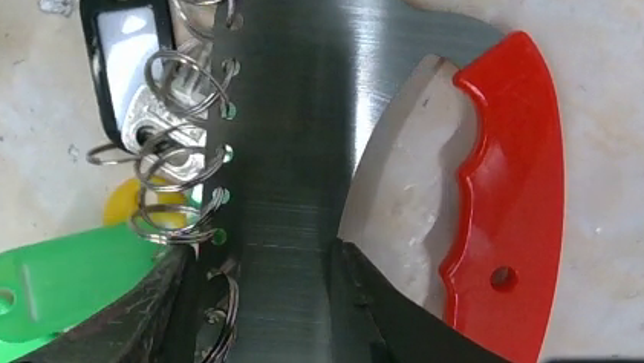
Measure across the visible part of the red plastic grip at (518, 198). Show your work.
True span ≈ 2.6 cm
Edges: (460, 195), (564, 202)
Span in the image = √((564 − 460)² + (202 − 195)²) = 104 px
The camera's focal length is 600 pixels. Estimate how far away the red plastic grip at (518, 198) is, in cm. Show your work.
Depth = focal length × true span ÷ span in the image = 600 × 2.6 ÷ 104 = 15.0 cm
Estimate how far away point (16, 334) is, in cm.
15.0
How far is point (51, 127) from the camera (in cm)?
15.8
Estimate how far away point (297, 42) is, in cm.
13.7
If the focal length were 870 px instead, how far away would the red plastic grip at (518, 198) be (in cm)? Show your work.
Depth = focal length × true span ÷ span in the image = 870 × 2.6 ÷ 104 = 21.8 cm
